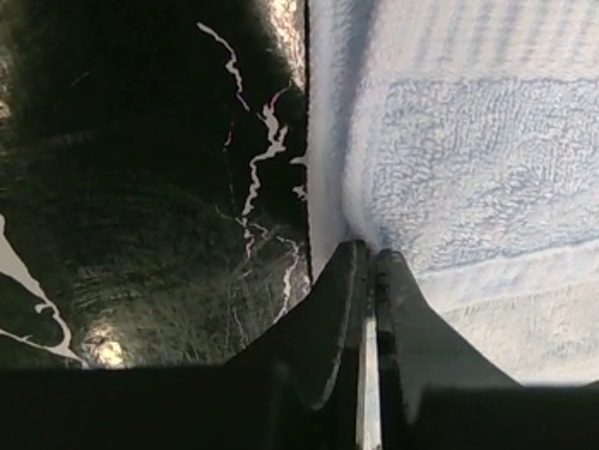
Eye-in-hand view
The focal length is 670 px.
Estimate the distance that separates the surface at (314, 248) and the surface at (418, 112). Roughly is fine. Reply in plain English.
From the surface at (314, 248) to the surface at (418, 112) it is 4cm.
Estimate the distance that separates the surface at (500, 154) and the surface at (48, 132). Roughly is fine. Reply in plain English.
From the surface at (500, 154) to the surface at (48, 132) it is 9cm.
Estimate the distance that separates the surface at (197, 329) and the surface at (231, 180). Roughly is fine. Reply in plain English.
From the surface at (197, 329) to the surface at (231, 180) it is 4cm.
